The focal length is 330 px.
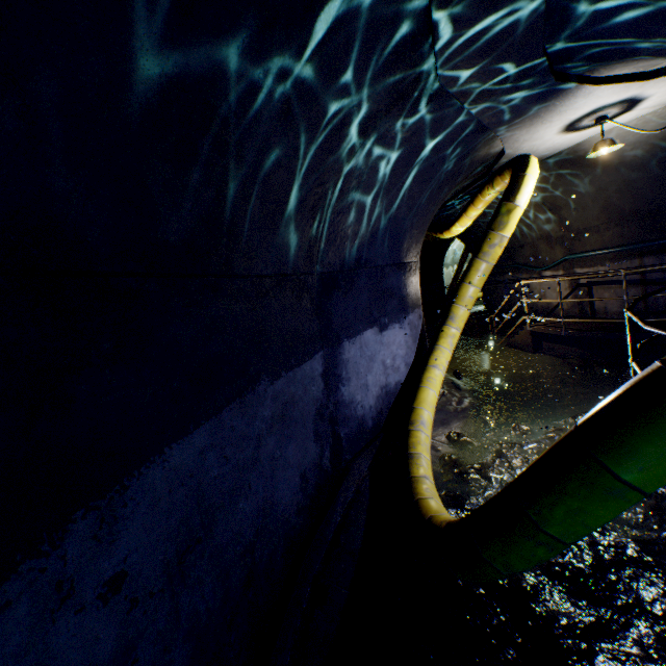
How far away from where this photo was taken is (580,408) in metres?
6.06

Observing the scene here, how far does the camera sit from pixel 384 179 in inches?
175

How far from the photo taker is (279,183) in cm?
281

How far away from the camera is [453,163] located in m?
5.39

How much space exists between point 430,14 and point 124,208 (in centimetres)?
264

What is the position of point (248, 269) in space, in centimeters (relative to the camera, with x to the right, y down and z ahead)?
(-70, -53, 275)

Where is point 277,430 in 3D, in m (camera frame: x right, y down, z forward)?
(-0.51, 0.88, 3.02)

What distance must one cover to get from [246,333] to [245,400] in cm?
54

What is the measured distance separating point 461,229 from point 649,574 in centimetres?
841

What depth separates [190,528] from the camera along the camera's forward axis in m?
1.81

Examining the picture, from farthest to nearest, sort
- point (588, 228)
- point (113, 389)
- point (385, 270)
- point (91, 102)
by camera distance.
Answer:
point (588, 228), point (385, 270), point (113, 389), point (91, 102)

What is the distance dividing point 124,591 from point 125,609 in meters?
0.07

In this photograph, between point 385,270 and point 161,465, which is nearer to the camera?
point 161,465

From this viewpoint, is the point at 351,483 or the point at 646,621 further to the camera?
the point at 351,483

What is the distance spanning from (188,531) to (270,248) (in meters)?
2.21

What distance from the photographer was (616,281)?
25.4ft

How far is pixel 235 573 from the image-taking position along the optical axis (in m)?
2.13

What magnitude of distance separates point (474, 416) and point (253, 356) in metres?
4.90

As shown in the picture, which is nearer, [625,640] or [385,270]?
[625,640]

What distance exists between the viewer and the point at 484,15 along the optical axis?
2.48m

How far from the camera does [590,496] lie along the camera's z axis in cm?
165

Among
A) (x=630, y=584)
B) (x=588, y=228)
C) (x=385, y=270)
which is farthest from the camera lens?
(x=588, y=228)

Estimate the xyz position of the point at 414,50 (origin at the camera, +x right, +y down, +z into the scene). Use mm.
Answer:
(692, -2393, 2820)
